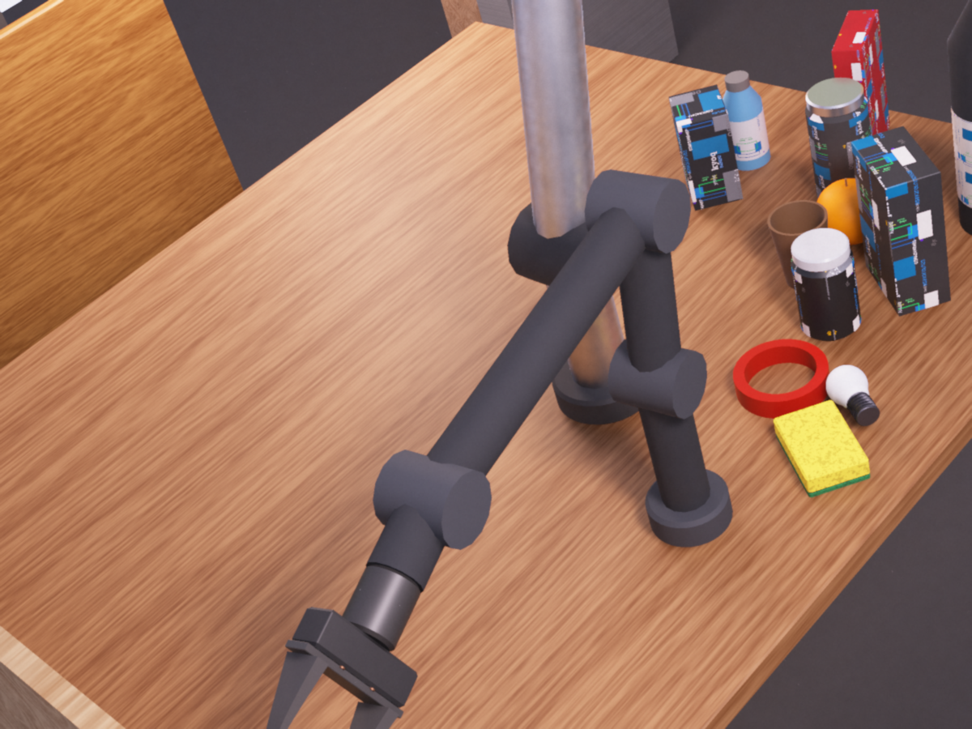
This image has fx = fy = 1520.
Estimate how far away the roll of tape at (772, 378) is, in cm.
159.9
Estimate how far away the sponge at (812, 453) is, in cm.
156.5
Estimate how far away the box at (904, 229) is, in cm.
164.5
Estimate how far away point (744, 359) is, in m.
1.628
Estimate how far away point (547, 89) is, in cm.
143.8
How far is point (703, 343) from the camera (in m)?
1.702
